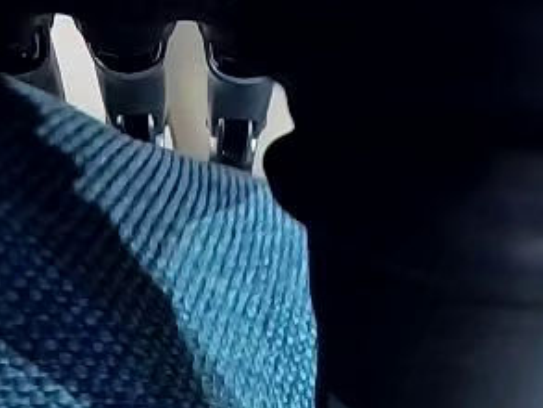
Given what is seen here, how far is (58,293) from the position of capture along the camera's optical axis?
0.340 feet

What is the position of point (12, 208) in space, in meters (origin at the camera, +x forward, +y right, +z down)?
(0.113, -0.053, 0.001)

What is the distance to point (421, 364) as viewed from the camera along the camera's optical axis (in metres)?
0.062

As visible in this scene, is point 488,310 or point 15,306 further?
point 15,306

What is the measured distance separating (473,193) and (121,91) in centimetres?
12.0

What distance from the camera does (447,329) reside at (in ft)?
0.197

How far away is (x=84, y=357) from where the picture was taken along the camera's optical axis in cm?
9.8

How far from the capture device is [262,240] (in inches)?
5.08

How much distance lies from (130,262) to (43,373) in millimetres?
28

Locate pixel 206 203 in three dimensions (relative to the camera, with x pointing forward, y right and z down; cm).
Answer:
(13.4, -1.6, 0.0)

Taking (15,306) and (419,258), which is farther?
(15,306)

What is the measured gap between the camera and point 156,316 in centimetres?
10.7

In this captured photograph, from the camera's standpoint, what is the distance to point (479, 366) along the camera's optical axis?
6.1 cm

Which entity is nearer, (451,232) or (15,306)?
(451,232)

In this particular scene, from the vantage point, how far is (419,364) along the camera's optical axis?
0.205 feet

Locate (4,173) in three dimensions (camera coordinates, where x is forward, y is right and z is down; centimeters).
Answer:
(11.7, -5.6, -0.6)

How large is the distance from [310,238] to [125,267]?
0.056 meters

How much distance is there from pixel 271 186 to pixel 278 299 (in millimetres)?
48

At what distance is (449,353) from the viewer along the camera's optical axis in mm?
61

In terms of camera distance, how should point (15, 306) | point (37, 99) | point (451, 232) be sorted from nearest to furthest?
point (451, 232) → point (15, 306) → point (37, 99)

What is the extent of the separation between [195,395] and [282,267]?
3.6 cm

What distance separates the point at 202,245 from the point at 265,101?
1.84 inches

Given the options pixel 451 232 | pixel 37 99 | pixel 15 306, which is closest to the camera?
pixel 451 232
